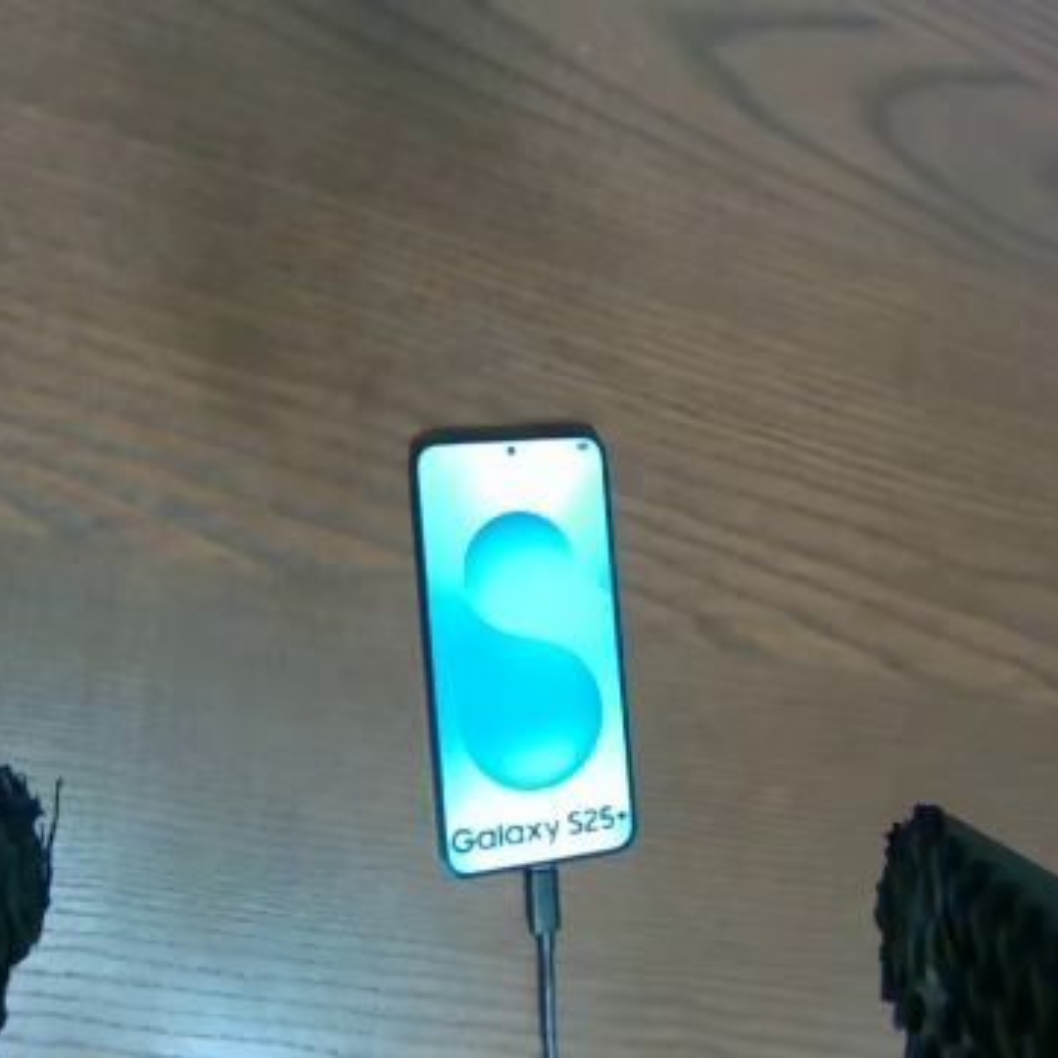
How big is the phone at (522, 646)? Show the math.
Real size ≈ 16.2 cm
Endpoints: (505, 427), (539, 861)
Size in the image = √((539 - 505)² + (861 - 427)²) = 435 px
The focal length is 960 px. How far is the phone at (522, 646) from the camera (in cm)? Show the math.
Distance = focal length × real size / size in the image = 960 × 16.2 / 435 = 35.8 cm
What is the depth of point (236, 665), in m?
0.33
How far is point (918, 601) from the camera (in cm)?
41.3
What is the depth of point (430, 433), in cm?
35.6
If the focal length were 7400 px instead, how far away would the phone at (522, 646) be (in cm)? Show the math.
Distance = focal length × real size / size in the image = 7400 × 16.2 / 435 = 275.6 cm
